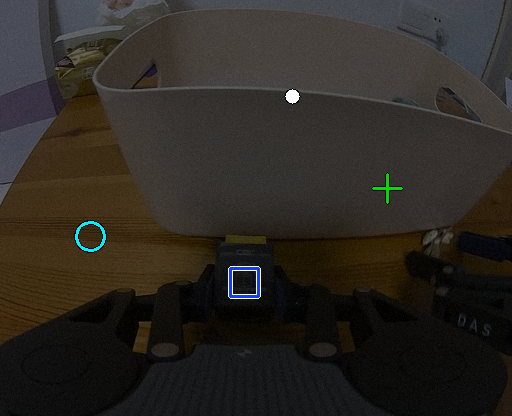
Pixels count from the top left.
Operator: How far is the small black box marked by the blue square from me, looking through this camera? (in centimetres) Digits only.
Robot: 13.3
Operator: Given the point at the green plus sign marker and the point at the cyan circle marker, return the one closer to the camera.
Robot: point at the green plus sign marker
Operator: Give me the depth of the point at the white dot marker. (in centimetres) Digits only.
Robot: 9.0
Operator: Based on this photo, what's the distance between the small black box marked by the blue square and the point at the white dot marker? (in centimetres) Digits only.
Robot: 9.1
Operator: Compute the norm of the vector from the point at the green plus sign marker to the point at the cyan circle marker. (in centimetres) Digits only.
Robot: 21.2
